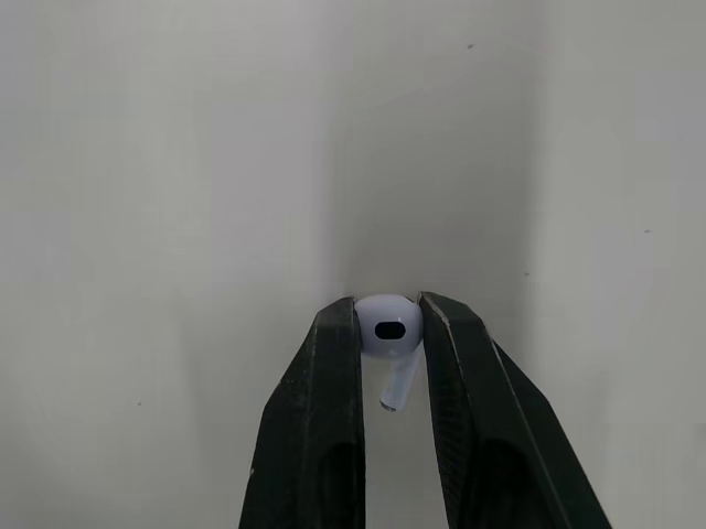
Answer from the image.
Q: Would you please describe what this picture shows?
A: Two dark gripper fingers hold a small white earbud above a plain, pale surface with a few tiny specks on it.
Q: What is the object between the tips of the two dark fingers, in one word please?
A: Earbud
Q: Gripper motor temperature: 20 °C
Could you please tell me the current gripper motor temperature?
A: It is 20 °C.
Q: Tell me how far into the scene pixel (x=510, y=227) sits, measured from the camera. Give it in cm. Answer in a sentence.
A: The camera depth at pixel (x=510, y=227) is 10.1 cm.
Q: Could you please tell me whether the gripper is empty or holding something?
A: The gripper is holding something between its two fingers.
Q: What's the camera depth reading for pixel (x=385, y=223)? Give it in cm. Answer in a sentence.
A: Pixel (x=385, y=223) appears at a camera distance of 9.9 cm.
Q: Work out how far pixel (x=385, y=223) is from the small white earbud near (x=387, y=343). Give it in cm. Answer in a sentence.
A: As the crow flies, pixel (x=385, y=223) to the small white earbud near (x=387, y=343) is 2.7 cm.
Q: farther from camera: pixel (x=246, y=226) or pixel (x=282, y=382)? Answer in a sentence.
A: Between pixel (x=246, y=226) and pixel (x=282, y=382), the object deeper in the scene is pixel (x=246, y=226).
